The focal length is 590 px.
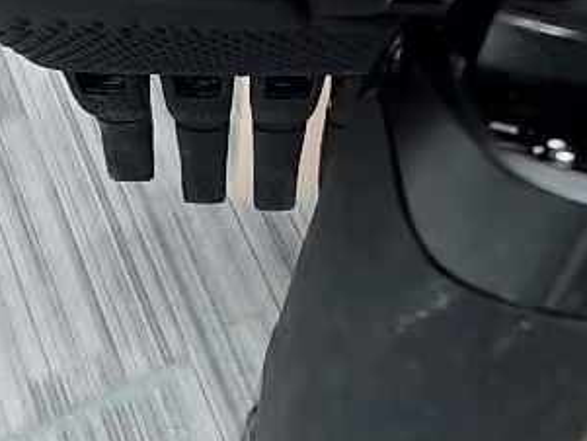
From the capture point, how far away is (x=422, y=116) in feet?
0.223

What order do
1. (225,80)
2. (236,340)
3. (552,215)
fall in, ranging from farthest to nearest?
1. (236,340)
2. (225,80)
3. (552,215)

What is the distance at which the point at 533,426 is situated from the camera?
0.084 metres

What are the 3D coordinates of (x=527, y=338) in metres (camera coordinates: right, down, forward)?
(0.028, 0.014, 0.075)

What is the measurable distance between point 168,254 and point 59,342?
0.132 metres

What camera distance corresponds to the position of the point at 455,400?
0.275 ft

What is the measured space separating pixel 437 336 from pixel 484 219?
19 millimetres

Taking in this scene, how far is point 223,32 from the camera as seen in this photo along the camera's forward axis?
73 mm

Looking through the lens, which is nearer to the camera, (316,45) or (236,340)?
(316,45)

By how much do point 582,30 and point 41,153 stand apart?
629 mm

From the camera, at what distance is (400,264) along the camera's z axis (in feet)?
0.252

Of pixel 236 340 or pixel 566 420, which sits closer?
pixel 566 420

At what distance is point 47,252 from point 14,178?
9.0 cm

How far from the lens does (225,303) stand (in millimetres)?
590

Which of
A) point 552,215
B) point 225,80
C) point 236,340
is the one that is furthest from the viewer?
point 236,340

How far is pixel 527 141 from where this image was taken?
0.069 m

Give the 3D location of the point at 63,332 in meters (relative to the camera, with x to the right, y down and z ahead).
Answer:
(-0.224, 0.108, 0.571)

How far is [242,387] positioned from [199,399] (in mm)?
42

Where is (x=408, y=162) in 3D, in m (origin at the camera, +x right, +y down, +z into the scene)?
(0.014, -0.007, 0.071)

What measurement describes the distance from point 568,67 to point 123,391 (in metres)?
0.564

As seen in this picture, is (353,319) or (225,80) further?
(225,80)

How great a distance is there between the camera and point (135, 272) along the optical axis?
0.590m

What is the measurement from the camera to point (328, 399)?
0.093 meters
